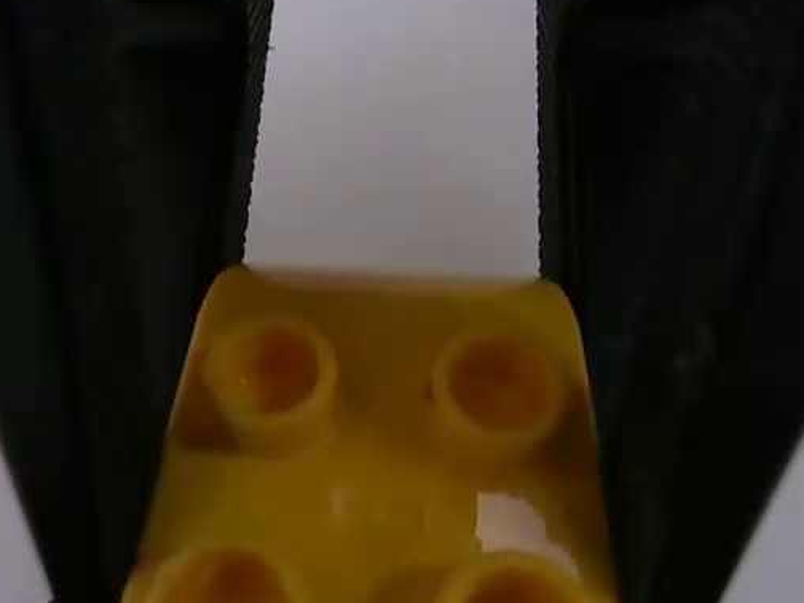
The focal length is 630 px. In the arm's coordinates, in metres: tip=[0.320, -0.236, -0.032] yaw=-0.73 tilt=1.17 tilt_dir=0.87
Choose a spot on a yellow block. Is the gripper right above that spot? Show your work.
Yellow block: at (370, 487)
Spot straight below the gripper: (358, 566)
Offset right in the picture: about 0.004 m
Offset up in the picture: about -0.009 m (measured parallel to the ground, though from here the point appears above the landing spot)
Picture right, in the arm's axes = (cos(yaw), sin(yaw)) = (cos(-0.73), sin(-0.73)) = (0.745, -0.667)
Picture up, in the arm's axes = (-sin(yaw), cos(yaw)) = (0.667, 0.745)
Move = offset right * picture right + offset up * picture up = 0.004 * (0.745, -0.667) + (-0.009) * (0.667, 0.745) = (-0.003, -0.009) m
New position = tip + move = (0.320, -0.236) + (-0.003, -0.009) = (0.317, -0.245) m
Length of the move = sqrt((-0.003)^2 + (-0.009)^2) = 0.009 m
Lined up (within 0.02 m)? 0.009 < 0.02, so yes
